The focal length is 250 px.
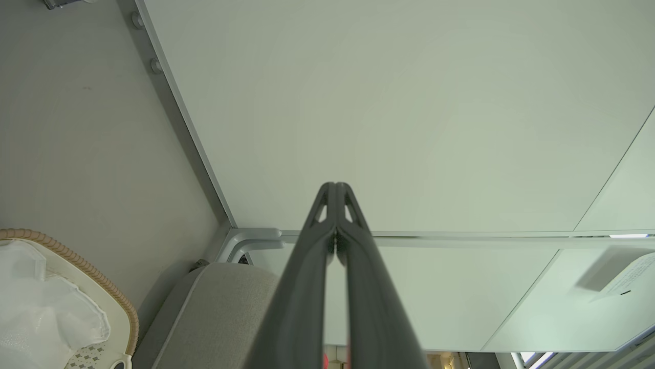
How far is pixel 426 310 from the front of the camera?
114.3 centimetres

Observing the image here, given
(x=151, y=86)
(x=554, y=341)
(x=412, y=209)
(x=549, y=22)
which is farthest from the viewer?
(x=554, y=341)

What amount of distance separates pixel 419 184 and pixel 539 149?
0.310 meters

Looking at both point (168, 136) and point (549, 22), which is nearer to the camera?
point (549, 22)

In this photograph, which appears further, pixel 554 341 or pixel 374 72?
pixel 554 341

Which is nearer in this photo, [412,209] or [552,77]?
[552,77]

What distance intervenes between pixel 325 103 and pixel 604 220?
3.098 feet

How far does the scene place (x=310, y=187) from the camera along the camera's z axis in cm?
79.6

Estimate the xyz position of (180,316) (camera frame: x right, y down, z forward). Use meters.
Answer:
(-0.331, 0.271, 0.554)

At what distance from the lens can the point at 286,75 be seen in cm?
59.4

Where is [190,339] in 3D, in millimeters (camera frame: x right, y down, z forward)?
(-289, 298, 515)

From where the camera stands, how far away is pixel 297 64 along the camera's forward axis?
577mm

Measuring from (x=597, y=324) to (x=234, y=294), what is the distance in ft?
5.377

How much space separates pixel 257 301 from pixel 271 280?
65mm

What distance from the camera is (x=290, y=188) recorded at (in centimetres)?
80.7

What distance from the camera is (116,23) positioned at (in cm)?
45.8

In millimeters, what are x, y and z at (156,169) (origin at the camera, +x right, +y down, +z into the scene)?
(-404, -63, 584)

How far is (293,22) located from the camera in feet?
1.717

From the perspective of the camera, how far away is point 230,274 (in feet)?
2.132

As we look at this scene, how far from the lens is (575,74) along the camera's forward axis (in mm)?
507

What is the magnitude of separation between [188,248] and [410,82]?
72.1 centimetres

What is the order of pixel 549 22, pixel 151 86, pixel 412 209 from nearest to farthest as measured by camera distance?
pixel 549 22
pixel 151 86
pixel 412 209

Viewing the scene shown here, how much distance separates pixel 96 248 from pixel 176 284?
0.786ft
